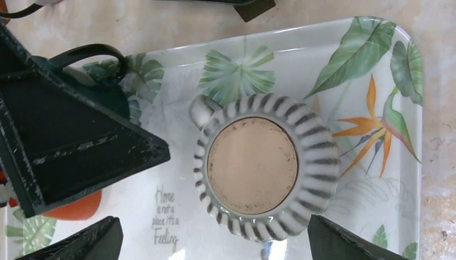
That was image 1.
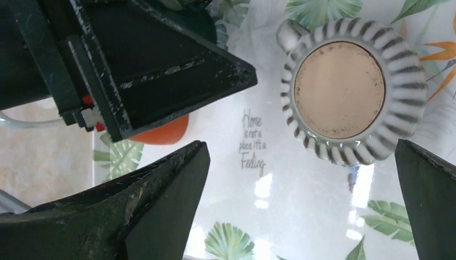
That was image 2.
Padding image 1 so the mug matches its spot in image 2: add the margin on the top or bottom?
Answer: Bottom.
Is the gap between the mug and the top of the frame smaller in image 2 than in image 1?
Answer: Yes.
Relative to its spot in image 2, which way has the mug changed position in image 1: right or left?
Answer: Left.
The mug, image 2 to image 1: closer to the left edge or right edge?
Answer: Left edge.
